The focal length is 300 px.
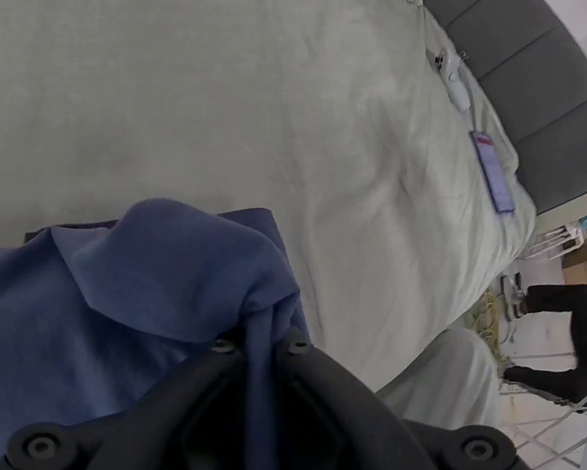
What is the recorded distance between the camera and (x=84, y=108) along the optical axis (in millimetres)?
154

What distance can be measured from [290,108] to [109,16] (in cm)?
18.5

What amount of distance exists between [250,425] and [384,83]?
15.95 inches

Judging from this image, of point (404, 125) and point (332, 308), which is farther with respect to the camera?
point (404, 125)

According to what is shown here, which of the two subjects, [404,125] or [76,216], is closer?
[76,216]

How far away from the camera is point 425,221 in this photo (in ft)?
1.08

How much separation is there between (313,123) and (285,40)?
0.360ft

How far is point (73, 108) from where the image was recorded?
15.0cm

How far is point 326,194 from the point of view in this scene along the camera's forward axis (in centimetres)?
25.3

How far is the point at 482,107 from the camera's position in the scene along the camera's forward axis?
530 mm

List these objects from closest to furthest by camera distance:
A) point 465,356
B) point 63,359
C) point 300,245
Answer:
point 63,359 → point 300,245 → point 465,356

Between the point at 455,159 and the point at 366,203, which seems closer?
the point at 366,203

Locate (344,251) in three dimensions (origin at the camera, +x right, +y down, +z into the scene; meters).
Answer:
(0.042, 0.014, 0.250)

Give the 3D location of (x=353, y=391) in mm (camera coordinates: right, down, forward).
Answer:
(16, 42, 74)

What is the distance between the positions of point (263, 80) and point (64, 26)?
183 mm

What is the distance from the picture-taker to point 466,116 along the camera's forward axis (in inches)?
20.05

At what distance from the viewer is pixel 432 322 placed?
30.4cm

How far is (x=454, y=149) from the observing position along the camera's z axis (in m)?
0.43

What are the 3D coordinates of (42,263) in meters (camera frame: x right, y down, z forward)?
(-0.121, 0.018, 0.112)

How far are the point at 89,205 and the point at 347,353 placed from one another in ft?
0.70

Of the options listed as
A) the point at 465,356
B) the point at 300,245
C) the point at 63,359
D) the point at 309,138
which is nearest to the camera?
the point at 63,359

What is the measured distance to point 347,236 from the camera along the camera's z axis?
0.838 ft

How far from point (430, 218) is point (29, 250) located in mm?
368
